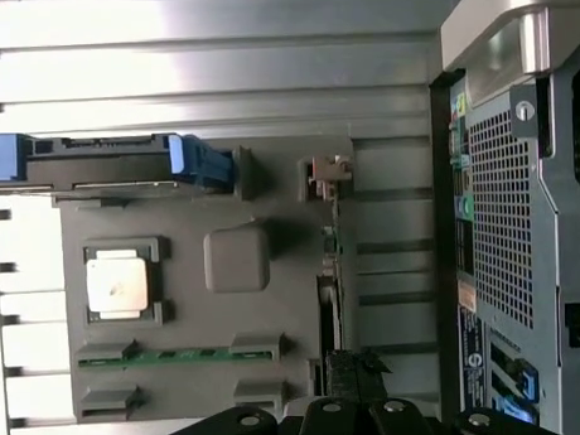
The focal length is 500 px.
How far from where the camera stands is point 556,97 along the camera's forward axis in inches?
8.49

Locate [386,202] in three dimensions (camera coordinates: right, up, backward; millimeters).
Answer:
(74, 12, -376)

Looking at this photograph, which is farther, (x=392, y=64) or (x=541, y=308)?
(x=392, y=64)

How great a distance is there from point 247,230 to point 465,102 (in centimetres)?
18.0

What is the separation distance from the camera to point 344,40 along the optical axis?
0.372 m

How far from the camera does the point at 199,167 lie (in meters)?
0.233

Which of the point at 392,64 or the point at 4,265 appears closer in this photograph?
the point at 392,64

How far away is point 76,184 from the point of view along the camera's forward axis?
0.228m

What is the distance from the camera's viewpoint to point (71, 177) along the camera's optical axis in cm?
22.7

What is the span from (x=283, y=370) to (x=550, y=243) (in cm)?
23.1

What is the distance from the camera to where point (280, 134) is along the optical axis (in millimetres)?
378

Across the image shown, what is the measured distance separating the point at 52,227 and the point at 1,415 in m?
0.152

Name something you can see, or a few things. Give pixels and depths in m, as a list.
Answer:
- case wall [522,187]: 0.239 m
- gpu [330,267]: 0.304 m

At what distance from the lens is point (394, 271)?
0.377 m

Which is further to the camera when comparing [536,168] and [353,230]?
[353,230]

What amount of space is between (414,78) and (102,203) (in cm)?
24.2

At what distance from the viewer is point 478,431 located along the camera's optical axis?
0.309 ft

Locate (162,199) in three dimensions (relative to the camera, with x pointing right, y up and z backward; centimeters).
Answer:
(-9.4, 1.3, -37.6)
